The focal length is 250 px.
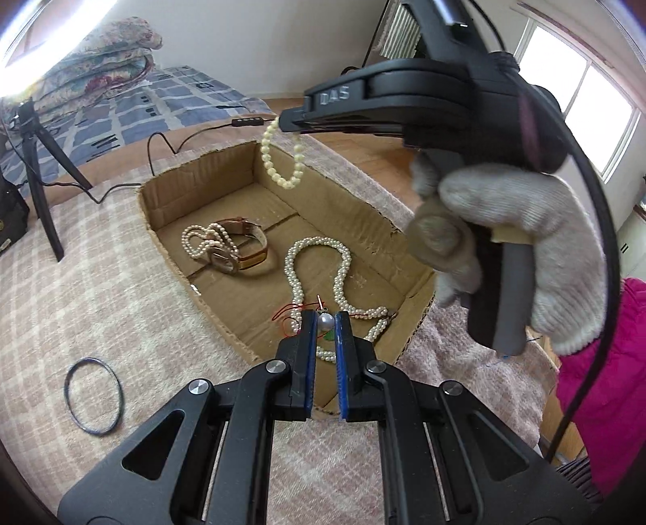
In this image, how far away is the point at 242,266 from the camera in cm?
21.5

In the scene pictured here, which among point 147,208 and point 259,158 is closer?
point 147,208

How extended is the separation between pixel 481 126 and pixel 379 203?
29.3 cm

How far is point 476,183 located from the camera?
71 mm

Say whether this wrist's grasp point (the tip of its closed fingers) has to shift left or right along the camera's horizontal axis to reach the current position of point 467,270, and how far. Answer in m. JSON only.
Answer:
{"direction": "right", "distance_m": 0.065}

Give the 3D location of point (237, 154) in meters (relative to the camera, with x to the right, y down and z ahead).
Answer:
(-0.102, -0.120, 0.266)

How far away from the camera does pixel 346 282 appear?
245 millimetres

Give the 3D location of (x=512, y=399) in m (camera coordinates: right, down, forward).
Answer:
(0.237, 0.181, 0.203)

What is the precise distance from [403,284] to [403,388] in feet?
0.63

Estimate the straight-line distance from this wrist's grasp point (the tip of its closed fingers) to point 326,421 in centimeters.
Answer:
10.2

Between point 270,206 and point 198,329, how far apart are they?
165 millimetres

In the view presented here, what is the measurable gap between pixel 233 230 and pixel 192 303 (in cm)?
8.4

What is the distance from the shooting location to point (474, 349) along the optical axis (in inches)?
9.36

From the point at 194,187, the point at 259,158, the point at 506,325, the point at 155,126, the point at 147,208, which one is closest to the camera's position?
the point at 506,325

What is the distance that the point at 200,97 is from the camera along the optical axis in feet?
1.90

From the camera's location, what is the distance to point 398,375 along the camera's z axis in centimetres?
7.3

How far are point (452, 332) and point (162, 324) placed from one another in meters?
0.30

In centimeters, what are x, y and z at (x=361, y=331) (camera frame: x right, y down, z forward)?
(3.4, 6.9, 21.6)

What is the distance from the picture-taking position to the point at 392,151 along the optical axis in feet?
4.59

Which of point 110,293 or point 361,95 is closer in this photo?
point 361,95

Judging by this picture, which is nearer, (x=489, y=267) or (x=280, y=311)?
(x=489, y=267)

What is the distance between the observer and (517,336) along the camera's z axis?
9.3 cm

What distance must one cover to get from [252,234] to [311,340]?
0.576ft

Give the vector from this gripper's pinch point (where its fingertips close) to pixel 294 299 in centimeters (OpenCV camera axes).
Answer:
(-2.6, 0.4, 8.5)

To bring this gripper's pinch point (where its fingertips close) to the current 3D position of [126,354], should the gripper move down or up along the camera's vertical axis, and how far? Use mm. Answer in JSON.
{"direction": "down", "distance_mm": 49}

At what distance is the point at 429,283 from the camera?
0.21 metres

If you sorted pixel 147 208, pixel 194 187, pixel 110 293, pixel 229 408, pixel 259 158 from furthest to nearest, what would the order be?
pixel 259 158 → pixel 194 187 → pixel 147 208 → pixel 110 293 → pixel 229 408
